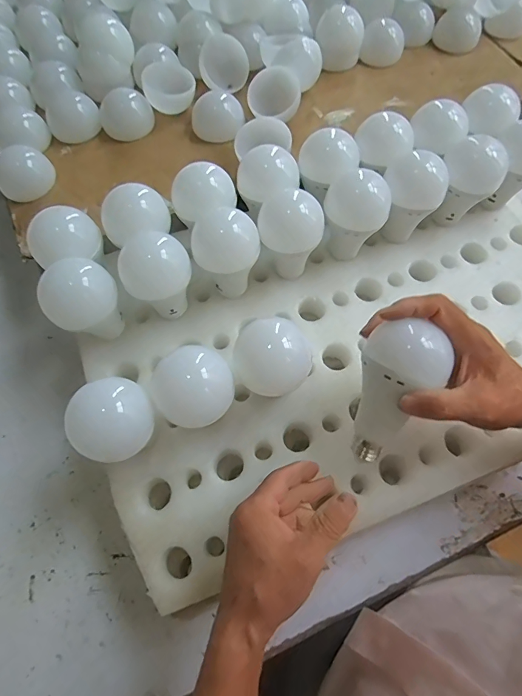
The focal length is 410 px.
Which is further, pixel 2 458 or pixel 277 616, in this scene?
pixel 2 458

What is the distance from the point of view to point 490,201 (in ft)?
1.643

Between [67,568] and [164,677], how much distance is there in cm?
13.6

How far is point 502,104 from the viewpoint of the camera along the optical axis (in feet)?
1.512

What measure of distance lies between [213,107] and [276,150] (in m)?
0.150

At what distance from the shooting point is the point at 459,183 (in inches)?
16.94

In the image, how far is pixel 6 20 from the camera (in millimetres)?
598

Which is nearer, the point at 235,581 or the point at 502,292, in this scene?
the point at 235,581

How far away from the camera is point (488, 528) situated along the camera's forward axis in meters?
0.422

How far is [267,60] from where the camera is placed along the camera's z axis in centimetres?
55.2

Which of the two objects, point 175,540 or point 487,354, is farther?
point 175,540

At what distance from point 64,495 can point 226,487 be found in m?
0.193

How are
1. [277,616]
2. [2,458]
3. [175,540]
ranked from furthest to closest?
[2,458] → [175,540] → [277,616]

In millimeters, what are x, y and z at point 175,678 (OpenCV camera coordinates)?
(-77, 296, 366)

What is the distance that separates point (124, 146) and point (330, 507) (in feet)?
1.611

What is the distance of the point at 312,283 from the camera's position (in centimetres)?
46.1

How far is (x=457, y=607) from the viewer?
0.317 metres

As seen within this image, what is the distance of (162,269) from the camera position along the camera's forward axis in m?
0.375

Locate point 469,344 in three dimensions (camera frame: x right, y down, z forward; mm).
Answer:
(153, -3, 299)

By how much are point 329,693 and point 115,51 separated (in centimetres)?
74.3

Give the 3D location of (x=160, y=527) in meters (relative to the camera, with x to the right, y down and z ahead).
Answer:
(-0.087, 0.156, 0.354)

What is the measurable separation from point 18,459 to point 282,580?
0.339 meters

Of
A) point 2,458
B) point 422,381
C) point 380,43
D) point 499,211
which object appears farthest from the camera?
point 380,43
